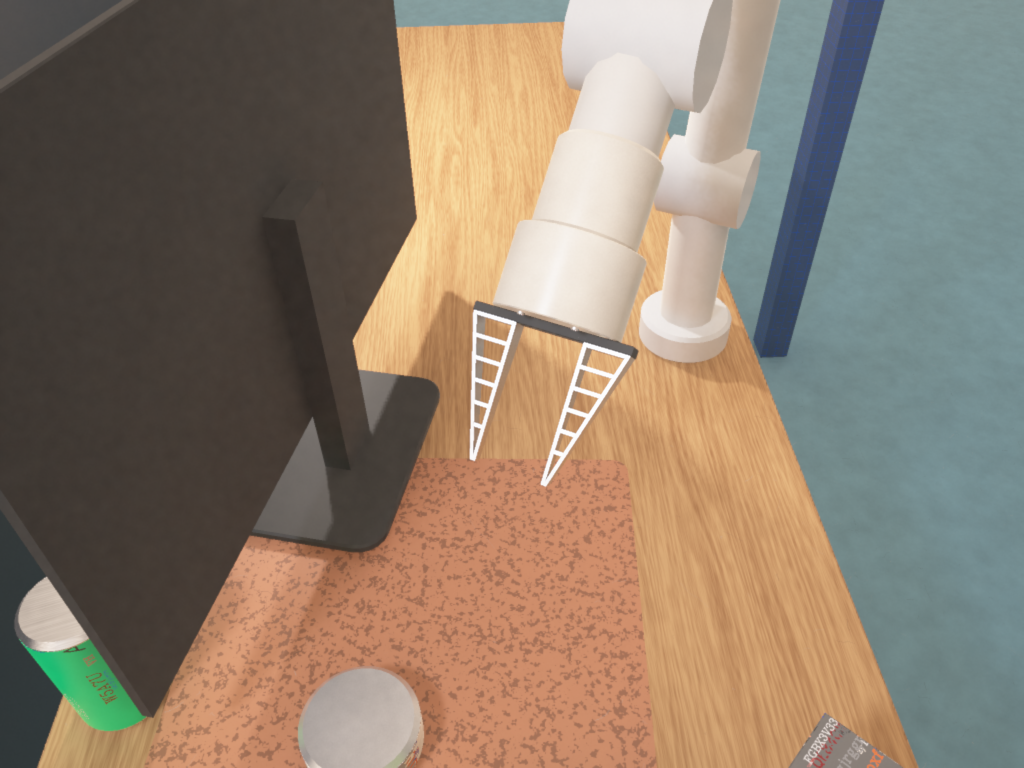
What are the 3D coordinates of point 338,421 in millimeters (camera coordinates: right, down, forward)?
(-153, 33, 740)

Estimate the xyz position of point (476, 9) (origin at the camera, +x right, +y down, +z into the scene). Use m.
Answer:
(-0.177, -1.871, 4.201)

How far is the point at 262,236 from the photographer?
2.003ft

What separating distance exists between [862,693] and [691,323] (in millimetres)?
398

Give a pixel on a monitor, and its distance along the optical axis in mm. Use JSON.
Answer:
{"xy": [199, 305], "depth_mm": 538}

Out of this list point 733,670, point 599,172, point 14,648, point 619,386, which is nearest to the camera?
point 599,172

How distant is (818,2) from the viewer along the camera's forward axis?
4196 mm

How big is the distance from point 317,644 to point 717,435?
419 mm

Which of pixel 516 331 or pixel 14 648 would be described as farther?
pixel 14 648

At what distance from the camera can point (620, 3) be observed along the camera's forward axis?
471mm

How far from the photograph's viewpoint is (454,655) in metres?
0.656

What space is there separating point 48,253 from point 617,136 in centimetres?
29.9

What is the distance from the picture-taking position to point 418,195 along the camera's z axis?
3.818 ft

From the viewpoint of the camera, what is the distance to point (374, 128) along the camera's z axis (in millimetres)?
807

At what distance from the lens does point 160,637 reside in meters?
0.542

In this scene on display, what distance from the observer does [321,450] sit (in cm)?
77.2

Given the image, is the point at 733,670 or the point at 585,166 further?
the point at 733,670

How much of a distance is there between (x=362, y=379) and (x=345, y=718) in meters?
0.377
